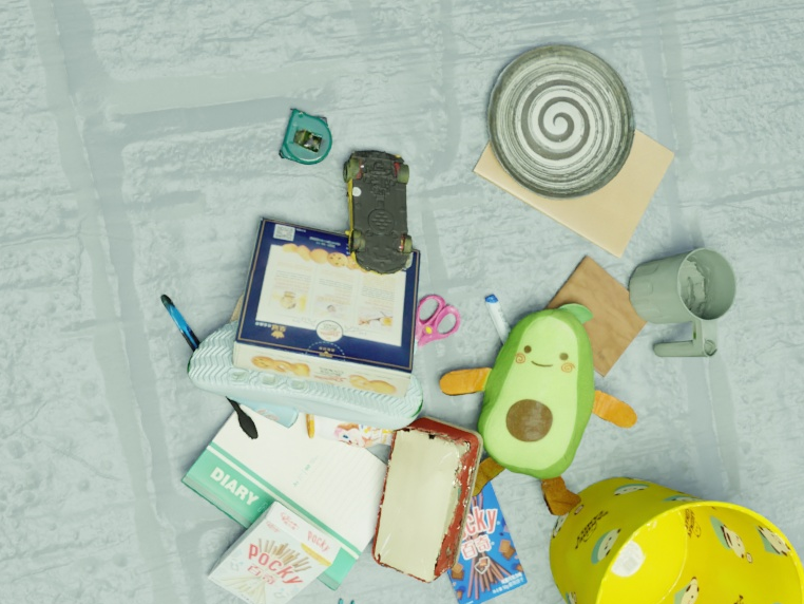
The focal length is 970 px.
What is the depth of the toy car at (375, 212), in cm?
106.4
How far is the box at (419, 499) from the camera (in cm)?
106.5
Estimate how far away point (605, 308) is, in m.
1.155
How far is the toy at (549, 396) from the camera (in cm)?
110.0
